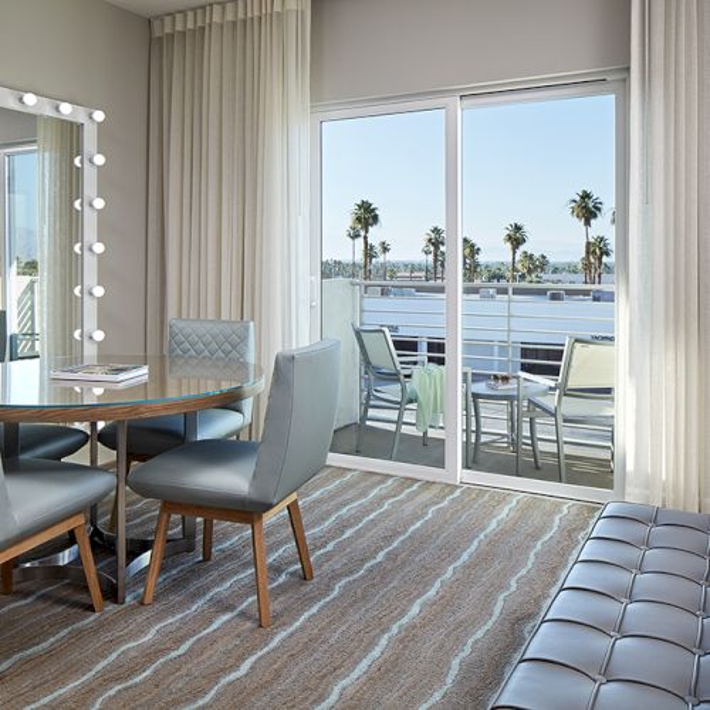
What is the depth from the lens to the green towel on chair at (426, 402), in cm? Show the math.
Edge pixels: (426, 364), (426, 431)
Physical size across the line of sight ~ 38.8 cm
Size in the image = 431 - 364 = 67 px
Focal length ~ 760 px
Depth = focal length * physical size / size in the image = 760 * 38.8 / 67 = 440.1 cm
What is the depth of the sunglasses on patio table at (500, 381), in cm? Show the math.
Edge pixels: (487, 382), (517, 383)
Physical size across the line of sight ~ 16.7 cm
Size in the image = sqrt((517 - 487)**2 + (383 - 382)**2) = 30 px
Depth = focal length * physical size / size in the image = 760 * 16.7 / 30 = 423.1 cm
